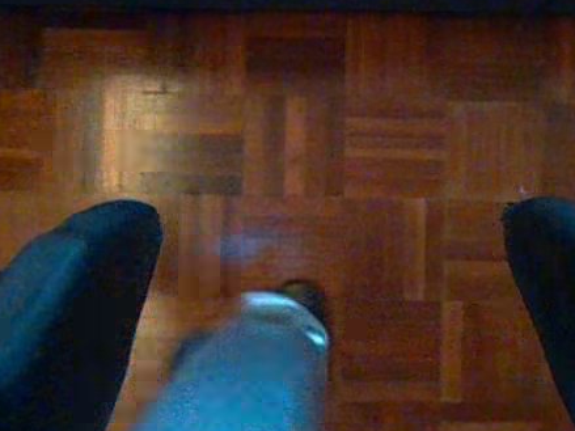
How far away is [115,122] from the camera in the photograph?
0.68 meters

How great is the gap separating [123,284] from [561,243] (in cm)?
7.2

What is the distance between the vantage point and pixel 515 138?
654mm

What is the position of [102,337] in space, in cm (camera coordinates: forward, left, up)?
(8.2, 2.7, -1.8)

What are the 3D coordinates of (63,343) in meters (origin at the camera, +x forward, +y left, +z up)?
(0.069, 0.028, -0.016)

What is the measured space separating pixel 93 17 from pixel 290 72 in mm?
256

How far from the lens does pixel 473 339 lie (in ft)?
2.18

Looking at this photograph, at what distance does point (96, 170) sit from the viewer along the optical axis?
26.78 inches

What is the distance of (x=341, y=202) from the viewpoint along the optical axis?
66.9 centimetres

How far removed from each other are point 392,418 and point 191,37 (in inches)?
21.44

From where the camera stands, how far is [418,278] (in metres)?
0.67

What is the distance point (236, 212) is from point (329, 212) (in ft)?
0.39

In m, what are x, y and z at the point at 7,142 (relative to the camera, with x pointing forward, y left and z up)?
(0.683, 0.351, 0.093)

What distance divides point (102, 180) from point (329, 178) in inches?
11.23

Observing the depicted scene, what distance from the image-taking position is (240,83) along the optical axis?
66.6cm

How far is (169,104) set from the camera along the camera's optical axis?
2.204 ft

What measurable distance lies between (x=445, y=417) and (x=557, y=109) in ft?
1.37

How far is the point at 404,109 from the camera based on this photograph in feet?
2.17
